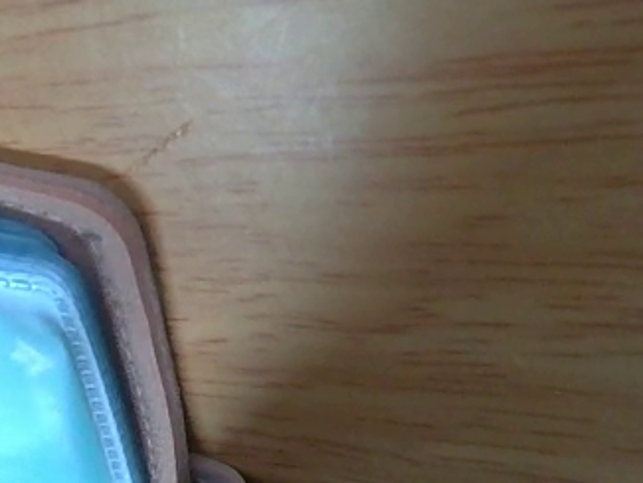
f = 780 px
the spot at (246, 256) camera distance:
0.07 metres
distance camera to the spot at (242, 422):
0.08 metres
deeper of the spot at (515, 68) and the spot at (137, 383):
The spot at (137, 383)
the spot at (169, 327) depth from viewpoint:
0.08 metres
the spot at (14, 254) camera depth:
0.07 metres
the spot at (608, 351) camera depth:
0.06 metres
